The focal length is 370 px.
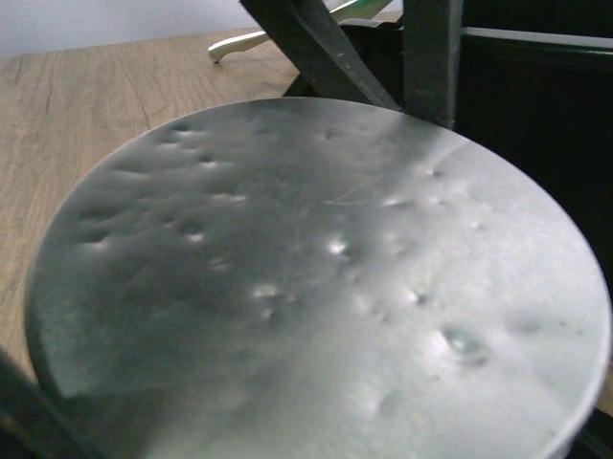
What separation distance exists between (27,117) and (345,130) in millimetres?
286

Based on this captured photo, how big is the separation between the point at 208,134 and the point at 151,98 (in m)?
0.25

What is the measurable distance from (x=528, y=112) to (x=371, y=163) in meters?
0.07

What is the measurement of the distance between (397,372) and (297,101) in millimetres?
66

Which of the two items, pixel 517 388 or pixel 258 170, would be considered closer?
pixel 517 388

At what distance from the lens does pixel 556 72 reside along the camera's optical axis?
0.309 feet

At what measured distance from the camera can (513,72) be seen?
99 mm

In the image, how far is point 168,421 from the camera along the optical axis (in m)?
0.04

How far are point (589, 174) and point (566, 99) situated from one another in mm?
25

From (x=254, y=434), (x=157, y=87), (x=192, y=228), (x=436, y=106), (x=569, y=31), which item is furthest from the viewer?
(x=157, y=87)

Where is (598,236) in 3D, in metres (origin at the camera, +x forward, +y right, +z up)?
(0.118, 0.094, -0.002)

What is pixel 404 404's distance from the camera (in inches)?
1.51

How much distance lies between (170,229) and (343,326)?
0.03 meters

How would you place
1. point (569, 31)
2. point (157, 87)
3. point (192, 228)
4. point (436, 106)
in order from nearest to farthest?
point (192, 228) → point (436, 106) → point (569, 31) → point (157, 87)

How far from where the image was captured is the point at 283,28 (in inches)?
3.69

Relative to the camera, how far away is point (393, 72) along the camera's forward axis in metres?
0.11

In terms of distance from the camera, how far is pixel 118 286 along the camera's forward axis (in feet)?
0.16

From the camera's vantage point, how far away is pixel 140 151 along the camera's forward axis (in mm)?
71

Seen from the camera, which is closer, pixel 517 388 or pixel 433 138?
pixel 517 388

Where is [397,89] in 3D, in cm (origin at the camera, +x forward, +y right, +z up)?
(11.5, 2.9, 4.3)

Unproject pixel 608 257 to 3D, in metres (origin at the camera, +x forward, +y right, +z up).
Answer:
(0.121, 0.099, -0.009)

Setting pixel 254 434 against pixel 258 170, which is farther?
pixel 258 170

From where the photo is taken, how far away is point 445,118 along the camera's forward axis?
0.08 m
